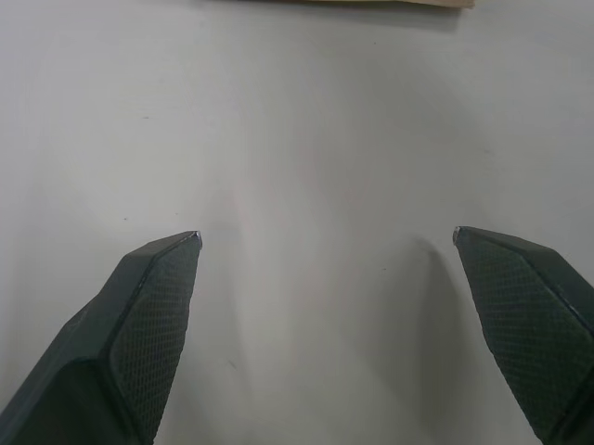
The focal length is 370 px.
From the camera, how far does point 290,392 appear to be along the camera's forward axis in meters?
0.093

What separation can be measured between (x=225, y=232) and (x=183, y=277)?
0.031 metres

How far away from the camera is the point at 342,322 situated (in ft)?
0.333

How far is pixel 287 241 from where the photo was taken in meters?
0.113

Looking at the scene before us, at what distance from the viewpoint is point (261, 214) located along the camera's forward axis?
0.387 ft

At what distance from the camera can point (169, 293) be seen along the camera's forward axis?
77 mm

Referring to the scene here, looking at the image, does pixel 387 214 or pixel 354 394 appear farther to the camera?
pixel 387 214

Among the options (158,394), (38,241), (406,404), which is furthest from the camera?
(38,241)

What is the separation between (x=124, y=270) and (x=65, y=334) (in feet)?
0.048

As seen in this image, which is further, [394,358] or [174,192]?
[174,192]

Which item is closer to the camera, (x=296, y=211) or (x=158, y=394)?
(x=158, y=394)

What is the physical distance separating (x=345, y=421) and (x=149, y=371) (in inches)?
1.98

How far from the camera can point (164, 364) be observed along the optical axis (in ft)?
0.241

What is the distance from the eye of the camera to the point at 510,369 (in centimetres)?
7.5

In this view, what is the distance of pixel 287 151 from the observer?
5.13 inches

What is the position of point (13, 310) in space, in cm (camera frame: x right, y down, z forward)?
(-8.1, 2.5, 10.4)

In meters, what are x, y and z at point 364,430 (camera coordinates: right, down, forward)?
(0.017, 0.051, 0.089)

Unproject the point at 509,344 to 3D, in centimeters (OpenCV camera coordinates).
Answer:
(4.5, 2.6, 7.6)

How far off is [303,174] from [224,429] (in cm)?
7.9

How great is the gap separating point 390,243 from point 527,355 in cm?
4.8

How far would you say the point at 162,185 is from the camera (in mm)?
124

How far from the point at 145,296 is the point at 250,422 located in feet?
0.150

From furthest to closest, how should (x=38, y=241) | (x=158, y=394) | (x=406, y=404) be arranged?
(x=38, y=241)
(x=406, y=404)
(x=158, y=394)
